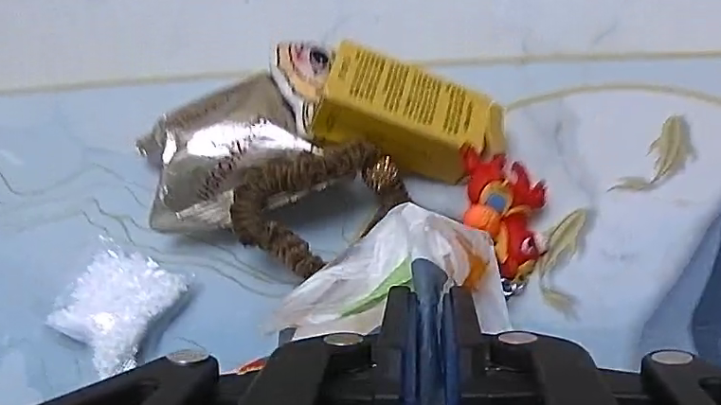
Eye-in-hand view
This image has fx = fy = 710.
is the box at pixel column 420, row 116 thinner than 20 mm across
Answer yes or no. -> No.
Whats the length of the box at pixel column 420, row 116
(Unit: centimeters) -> 7.8 cm.
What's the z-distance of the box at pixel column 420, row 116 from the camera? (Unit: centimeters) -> 29.1 cm.
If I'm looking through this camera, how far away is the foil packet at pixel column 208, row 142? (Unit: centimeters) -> 29.3 cm.
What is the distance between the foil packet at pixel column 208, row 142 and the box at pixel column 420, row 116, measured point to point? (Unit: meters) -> 0.091 m.
